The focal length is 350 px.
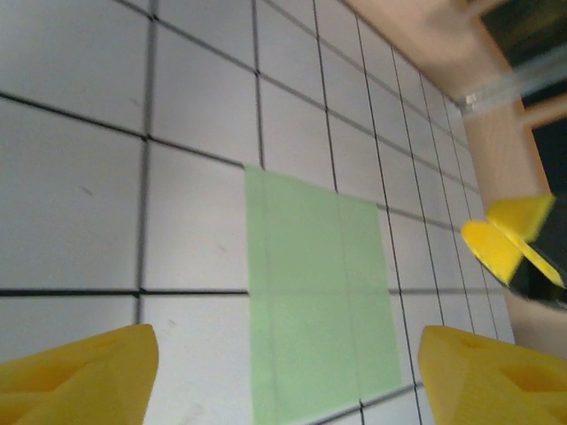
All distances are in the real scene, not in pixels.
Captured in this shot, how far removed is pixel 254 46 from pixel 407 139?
0.979 feet

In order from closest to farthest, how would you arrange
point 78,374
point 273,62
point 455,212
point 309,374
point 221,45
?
point 78,374
point 309,374
point 221,45
point 273,62
point 455,212

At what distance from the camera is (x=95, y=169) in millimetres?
202

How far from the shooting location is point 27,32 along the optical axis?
19.5cm

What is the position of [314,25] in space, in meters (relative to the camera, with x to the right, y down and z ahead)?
(0.039, -0.228, 0.420)

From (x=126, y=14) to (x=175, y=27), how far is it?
0.039 m

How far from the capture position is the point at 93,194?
19.8 centimetres

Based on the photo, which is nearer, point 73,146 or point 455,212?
point 73,146

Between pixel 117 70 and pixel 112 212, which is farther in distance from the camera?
pixel 117 70

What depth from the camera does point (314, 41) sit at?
1.351 ft

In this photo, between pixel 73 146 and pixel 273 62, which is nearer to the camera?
pixel 73 146

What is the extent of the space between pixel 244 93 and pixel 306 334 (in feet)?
0.691

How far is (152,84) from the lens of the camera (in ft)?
0.798

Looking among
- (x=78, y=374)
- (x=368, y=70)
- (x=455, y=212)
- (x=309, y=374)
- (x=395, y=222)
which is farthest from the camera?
(x=455, y=212)

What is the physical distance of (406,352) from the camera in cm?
37.8

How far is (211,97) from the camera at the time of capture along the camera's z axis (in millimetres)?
278

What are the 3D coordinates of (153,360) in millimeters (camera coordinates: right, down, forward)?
(-33, 38, 90)

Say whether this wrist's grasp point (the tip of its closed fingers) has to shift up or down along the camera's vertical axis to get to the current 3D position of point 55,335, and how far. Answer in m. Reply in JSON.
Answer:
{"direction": "down", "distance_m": 0.025}

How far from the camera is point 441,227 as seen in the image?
0.534 metres

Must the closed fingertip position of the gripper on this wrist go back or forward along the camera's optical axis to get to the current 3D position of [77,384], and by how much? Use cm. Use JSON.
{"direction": "back", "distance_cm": 3.1}

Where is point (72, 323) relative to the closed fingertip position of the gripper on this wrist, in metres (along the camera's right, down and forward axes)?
(-0.107, 0.021, 0.081)

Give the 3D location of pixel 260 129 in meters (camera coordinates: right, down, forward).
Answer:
(-0.019, -0.074, 0.307)

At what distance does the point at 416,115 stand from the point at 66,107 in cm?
52.6

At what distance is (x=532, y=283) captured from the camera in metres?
0.308

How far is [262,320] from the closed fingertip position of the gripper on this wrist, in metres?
0.170

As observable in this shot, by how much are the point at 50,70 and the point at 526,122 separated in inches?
33.35

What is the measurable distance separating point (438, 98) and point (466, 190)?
0.189 metres
